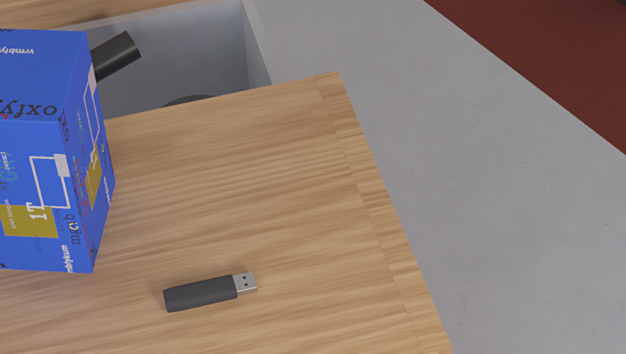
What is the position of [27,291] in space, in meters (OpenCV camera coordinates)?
(-0.163, 0.066, 0.836)

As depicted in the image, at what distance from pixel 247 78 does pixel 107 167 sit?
0.29m

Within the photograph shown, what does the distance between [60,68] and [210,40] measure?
32.7cm

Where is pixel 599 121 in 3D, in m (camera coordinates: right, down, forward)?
(0.524, -0.102, 2.679)

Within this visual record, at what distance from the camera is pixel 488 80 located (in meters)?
1.46

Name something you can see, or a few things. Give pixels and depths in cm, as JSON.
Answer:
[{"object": "plug", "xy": [209, 291], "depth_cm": 82.0}]

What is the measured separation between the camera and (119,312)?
823mm

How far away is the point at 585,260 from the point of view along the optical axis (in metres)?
1.29

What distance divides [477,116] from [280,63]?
0.691ft

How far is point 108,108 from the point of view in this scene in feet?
3.68

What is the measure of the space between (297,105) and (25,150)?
0.713 feet

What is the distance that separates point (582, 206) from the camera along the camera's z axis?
1.34m

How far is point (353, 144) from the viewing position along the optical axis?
90.6 cm

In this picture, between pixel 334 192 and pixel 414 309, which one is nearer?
pixel 414 309

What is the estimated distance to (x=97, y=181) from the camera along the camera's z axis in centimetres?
84.3

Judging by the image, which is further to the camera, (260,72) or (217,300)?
(260,72)

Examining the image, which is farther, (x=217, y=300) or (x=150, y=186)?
(x=150, y=186)

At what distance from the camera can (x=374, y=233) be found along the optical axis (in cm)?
85.6
